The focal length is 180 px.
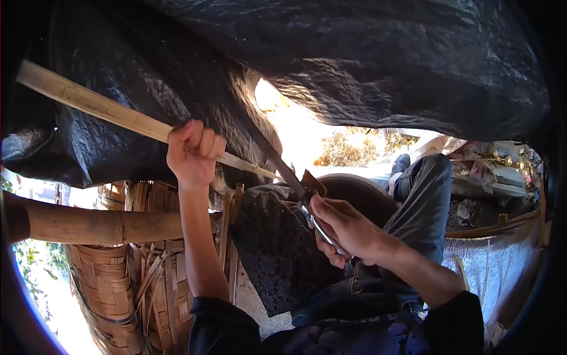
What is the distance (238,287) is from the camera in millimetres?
576

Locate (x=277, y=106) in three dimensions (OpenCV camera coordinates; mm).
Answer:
(-19, -510, 1393)

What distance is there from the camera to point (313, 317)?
0.959ft

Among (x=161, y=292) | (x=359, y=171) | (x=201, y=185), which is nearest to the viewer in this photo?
(x=201, y=185)

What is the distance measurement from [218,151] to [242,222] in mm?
331

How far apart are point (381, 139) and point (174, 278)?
127.3 centimetres

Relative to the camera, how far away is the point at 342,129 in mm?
1087

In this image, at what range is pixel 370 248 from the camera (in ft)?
0.573

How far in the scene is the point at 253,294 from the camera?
55.2 centimetres

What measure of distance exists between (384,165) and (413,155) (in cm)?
19.8

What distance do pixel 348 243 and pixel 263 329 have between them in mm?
621

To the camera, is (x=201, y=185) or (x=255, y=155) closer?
(x=201, y=185)

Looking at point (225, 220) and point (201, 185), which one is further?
point (225, 220)

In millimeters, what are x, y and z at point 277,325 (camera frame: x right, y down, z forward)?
(-9, 551, 467)

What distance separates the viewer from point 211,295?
0.256m

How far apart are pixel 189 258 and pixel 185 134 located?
0.203m

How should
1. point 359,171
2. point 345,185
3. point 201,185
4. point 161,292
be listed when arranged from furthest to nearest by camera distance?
point 359,171 → point 345,185 → point 161,292 → point 201,185

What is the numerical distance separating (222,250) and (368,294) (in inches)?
20.79

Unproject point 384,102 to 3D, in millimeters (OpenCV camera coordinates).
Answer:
(298, -191, 428)

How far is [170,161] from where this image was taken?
0.592ft

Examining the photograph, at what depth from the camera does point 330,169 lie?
1041mm

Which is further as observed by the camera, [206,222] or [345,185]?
[345,185]

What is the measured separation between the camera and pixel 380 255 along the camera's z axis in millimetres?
173
